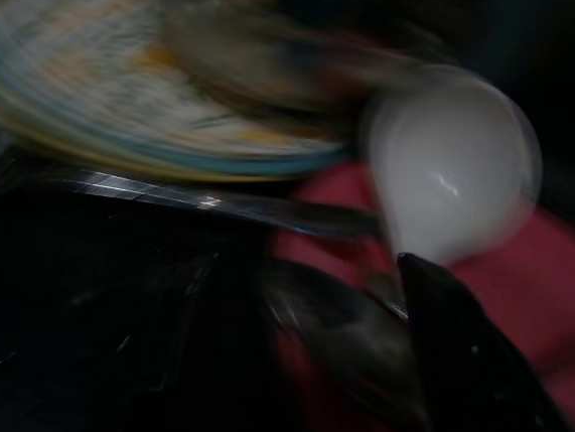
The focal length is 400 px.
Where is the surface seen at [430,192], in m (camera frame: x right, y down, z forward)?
(0.065, -0.010, 0.183)

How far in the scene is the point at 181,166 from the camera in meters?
0.16

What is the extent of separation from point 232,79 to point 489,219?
0.446ft

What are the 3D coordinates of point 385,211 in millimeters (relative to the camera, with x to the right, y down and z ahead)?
(41, -1, 171)

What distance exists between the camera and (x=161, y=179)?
0.16 meters

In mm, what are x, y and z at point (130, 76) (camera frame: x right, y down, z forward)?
(-67, -60, 170)

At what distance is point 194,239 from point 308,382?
0.07m

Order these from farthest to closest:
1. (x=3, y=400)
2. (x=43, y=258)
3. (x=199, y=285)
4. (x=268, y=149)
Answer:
(x=268, y=149)
(x=43, y=258)
(x=3, y=400)
(x=199, y=285)

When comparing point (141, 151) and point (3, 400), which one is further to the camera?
point (141, 151)

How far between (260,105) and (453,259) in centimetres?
11.3

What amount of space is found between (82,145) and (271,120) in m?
0.08

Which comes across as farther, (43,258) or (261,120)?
(261,120)

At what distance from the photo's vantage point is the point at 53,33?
0.19 meters

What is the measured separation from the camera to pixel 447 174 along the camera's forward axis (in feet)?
0.60

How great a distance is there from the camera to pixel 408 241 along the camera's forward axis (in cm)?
17.5

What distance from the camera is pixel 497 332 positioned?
2.97 inches

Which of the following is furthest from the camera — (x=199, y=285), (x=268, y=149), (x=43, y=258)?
(x=268, y=149)

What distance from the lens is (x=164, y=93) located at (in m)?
0.17

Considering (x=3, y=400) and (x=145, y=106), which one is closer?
(x=3, y=400)

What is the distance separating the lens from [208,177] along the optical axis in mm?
163

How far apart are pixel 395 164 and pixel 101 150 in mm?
121

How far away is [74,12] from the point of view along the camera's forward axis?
195mm

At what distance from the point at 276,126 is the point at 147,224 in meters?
0.07
